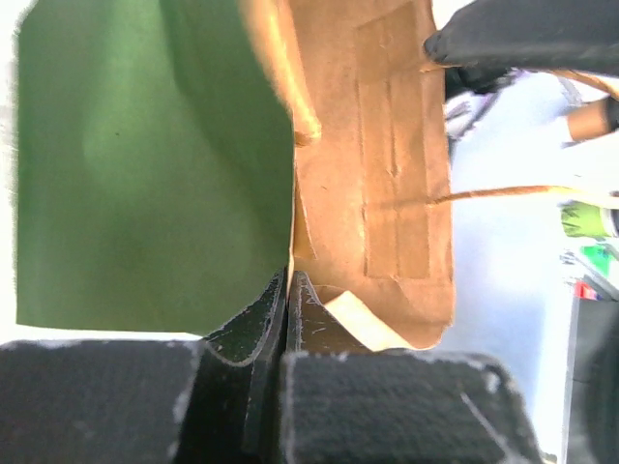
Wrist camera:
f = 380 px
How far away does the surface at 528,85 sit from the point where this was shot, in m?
0.753 meters
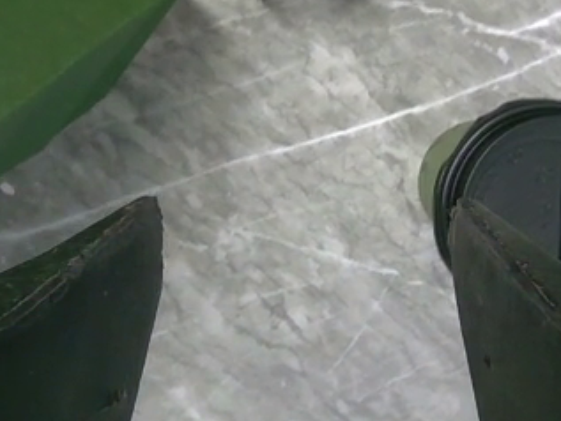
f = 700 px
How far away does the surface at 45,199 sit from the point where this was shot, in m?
0.382 meters
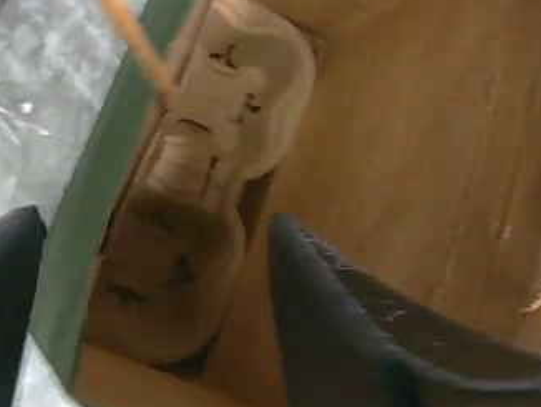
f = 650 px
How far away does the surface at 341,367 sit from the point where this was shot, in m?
0.088 meters
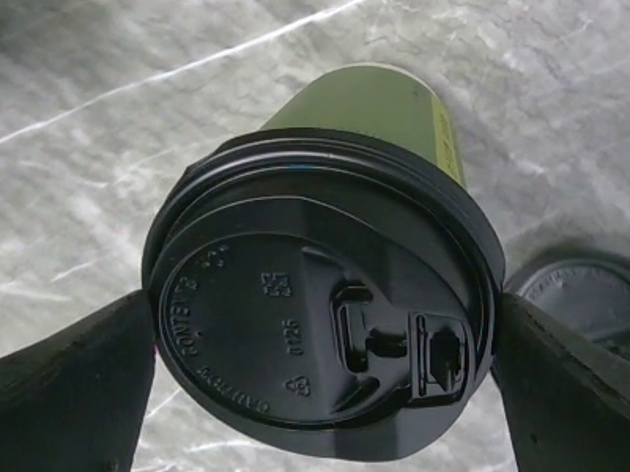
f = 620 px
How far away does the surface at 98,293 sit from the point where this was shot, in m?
0.349 meters
